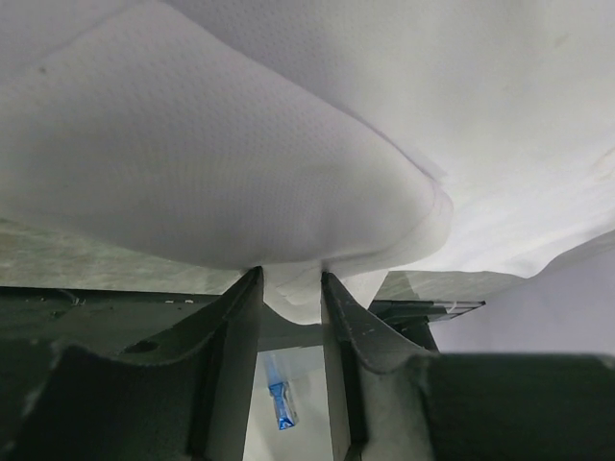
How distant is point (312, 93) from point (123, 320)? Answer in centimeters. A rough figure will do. 15cm
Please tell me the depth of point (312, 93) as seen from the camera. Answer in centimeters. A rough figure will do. 9cm
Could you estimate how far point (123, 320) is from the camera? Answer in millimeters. 178mm
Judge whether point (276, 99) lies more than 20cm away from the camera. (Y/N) N
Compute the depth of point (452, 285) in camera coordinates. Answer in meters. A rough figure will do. 0.40m
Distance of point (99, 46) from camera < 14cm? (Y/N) Y
